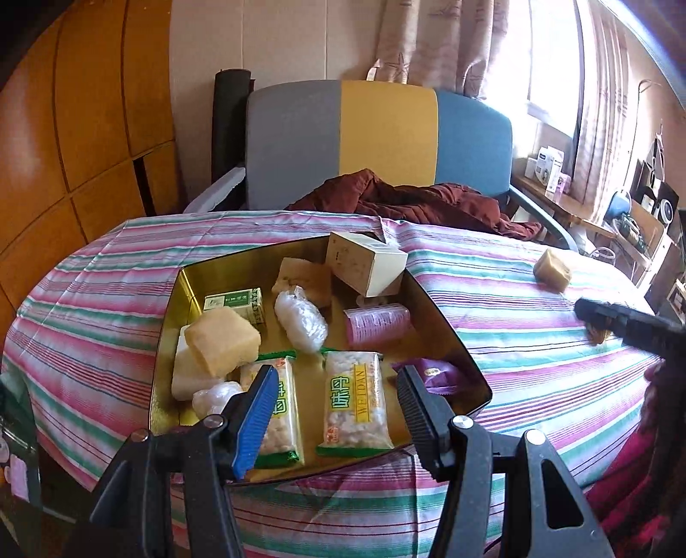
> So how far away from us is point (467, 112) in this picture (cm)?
77 centimeters or so.
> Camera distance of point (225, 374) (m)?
Somewhere near 0.22 meters.
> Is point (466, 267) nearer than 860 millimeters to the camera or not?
Yes.
